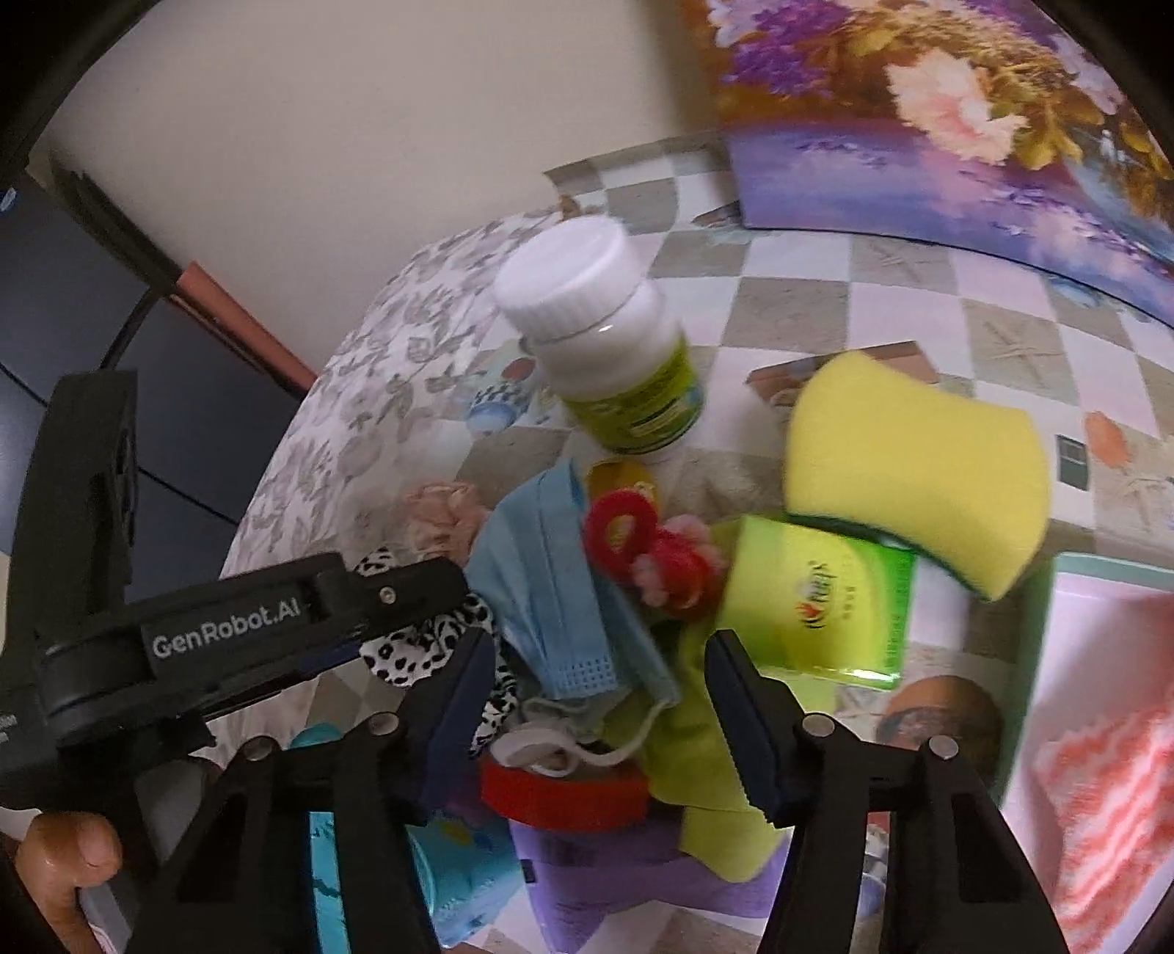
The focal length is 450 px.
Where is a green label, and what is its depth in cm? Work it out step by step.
Position in the image: (650, 415)
Edge pixels: (592, 435), (696, 379)
Size in pixels = √((696 − 592)² + (435 − 379)²) = 118 px
Real size ≈ 4.8 cm
Distance = focal length × real size ÷ size in pixels = 450 × 4.8 ÷ 118 = 18.3 cm
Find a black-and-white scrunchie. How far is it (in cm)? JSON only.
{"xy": [409, 654], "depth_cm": 12.9}
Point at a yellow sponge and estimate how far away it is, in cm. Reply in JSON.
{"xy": [915, 461], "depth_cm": 11.2}
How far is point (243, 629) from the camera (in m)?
0.07
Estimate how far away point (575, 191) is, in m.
0.33
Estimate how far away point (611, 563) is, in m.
0.14
